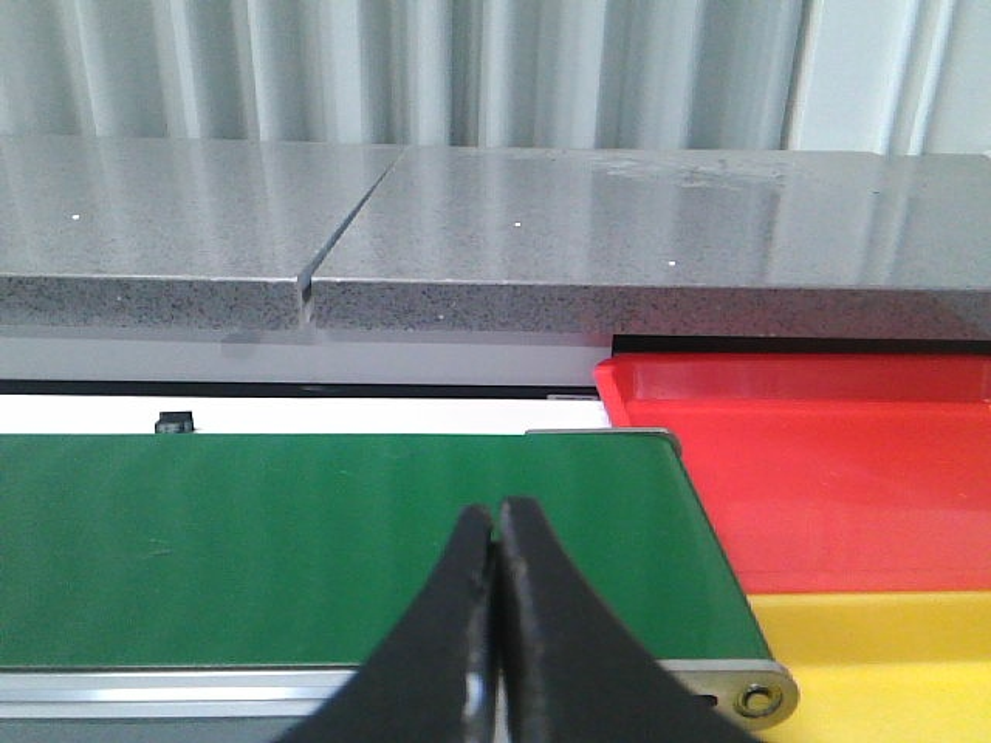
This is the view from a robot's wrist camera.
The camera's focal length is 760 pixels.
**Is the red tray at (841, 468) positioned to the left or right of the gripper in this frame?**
right

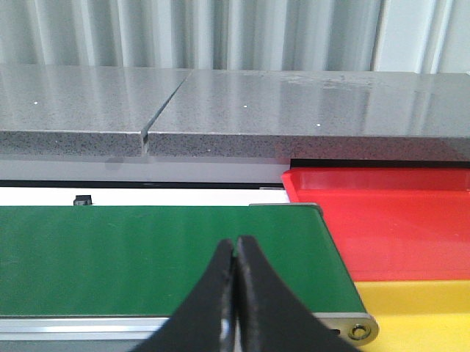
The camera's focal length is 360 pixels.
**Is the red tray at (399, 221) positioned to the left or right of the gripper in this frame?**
right

